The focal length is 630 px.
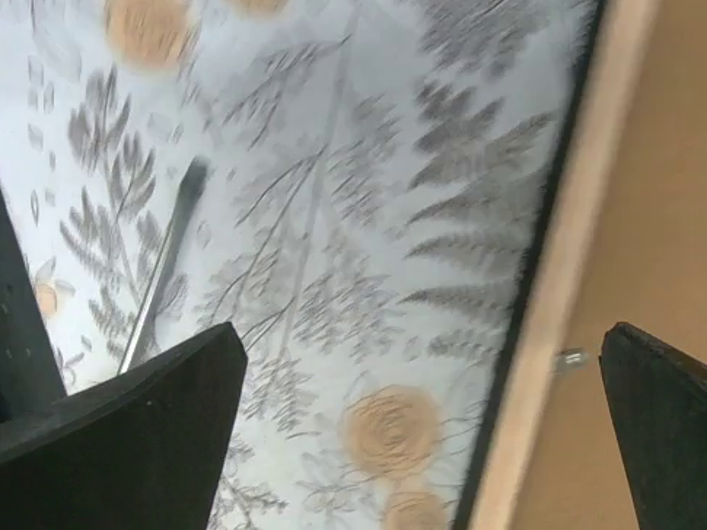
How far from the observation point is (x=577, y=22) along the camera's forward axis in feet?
0.757

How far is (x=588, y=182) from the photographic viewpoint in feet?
0.776

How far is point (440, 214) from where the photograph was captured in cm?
24.2

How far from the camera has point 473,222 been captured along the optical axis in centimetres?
24.3

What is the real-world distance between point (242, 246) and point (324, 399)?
0.068 m

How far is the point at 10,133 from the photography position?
0.230 metres

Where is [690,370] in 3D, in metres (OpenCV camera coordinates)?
(0.057, 0.018, 0.101)

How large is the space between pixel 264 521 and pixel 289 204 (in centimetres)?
12.9

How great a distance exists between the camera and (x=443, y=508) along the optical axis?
0.866 feet

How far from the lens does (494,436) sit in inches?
10.21

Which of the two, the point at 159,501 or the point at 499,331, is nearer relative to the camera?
the point at 159,501

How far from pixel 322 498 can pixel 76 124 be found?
170 mm

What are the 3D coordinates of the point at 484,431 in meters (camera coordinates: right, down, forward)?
(0.055, 0.070, 0.259)

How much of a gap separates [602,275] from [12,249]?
8.60 inches

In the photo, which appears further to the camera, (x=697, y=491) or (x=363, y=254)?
(x=363, y=254)

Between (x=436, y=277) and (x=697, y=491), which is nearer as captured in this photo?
(x=697, y=491)

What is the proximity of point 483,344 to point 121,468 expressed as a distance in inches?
7.02

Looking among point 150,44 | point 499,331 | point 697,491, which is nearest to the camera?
point 697,491

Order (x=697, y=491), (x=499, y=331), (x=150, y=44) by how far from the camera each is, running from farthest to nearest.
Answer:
1. (x=499, y=331)
2. (x=150, y=44)
3. (x=697, y=491)

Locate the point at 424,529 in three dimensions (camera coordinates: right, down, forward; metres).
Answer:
(0.031, 0.112, 0.265)

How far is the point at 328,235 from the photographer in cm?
24.1

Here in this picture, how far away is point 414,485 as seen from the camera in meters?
0.261

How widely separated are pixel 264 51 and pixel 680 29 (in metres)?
0.156
